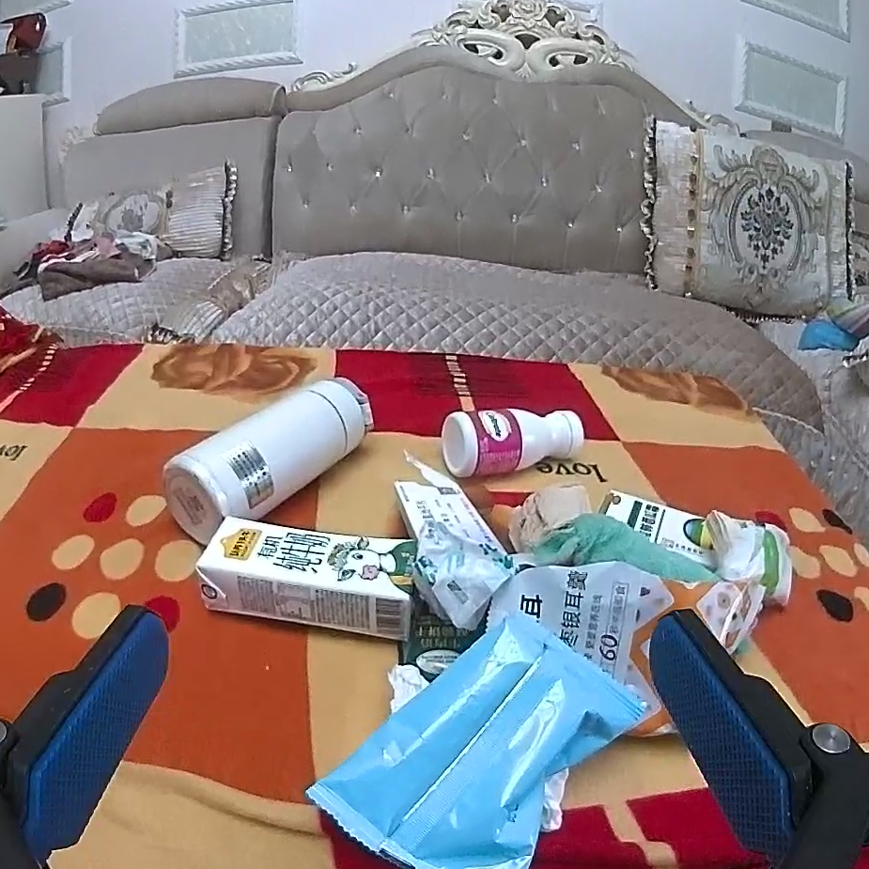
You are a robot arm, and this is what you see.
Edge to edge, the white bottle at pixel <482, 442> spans 4.6 cm.
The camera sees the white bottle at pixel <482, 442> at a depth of 41.7 cm.
